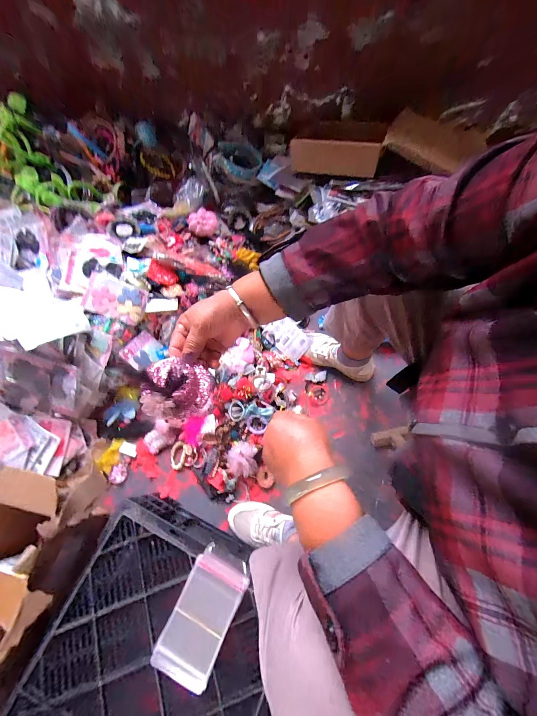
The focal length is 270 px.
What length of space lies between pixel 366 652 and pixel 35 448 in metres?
0.83

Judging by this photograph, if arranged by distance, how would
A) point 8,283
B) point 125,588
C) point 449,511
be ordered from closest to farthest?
1. point 449,511
2. point 125,588
3. point 8,283

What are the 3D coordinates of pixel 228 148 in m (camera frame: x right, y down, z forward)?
(-0.146, -0.758, 0.980)

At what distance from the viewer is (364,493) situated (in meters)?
0.70

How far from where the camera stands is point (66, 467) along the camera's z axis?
713 millimetres

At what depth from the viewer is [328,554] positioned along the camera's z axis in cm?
23.0

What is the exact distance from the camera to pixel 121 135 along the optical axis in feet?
3.07

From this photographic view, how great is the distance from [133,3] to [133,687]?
1822 mm

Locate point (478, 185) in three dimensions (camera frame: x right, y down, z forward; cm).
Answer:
(16.3, -13.4, 21.1)

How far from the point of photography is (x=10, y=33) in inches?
38.55

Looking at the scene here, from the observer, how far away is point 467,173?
8.65 inches

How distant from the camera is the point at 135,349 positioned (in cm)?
73.8

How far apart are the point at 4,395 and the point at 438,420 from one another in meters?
0.94

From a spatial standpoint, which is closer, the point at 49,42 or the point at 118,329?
the point at 118,329

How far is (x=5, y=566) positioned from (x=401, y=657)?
0.76 meters

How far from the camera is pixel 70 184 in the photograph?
2.737 ft

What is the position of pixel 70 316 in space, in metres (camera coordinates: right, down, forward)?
(-0.491, -0.103, 0.673)

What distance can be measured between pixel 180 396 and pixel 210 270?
636 mm

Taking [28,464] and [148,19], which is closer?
[28,464]

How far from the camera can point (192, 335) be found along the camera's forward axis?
13.06 inches

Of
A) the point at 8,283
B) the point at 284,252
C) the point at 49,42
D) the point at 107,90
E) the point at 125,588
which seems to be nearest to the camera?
the point at 284,252

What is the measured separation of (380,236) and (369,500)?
64.8cm

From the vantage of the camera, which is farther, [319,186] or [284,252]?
[319,186]
